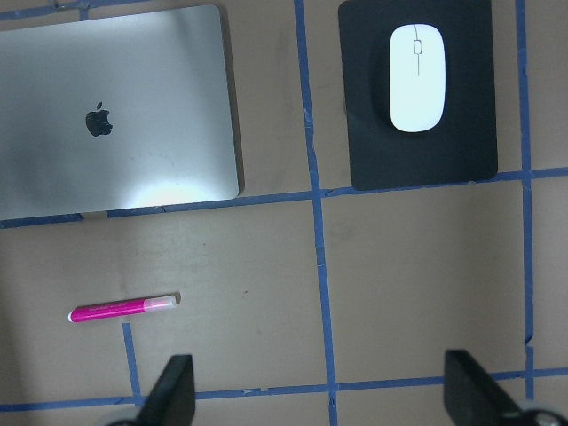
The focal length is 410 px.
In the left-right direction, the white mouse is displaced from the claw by 12.6 centimeters to the right.
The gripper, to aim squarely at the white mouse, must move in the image up.
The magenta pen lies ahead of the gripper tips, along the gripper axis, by 33.4 centimeters.
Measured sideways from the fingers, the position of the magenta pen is 22.6 centimeters to the left.
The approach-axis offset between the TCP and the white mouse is 29.8 centimeters.
